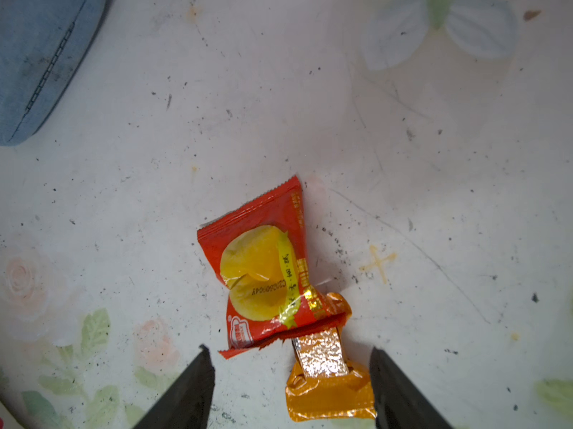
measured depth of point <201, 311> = 196mm
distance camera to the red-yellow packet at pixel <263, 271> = 159mm
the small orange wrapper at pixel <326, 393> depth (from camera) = 164mm
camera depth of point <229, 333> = 159mm
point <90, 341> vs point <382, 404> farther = point <90, 341>
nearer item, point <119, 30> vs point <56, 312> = point <119, 30>
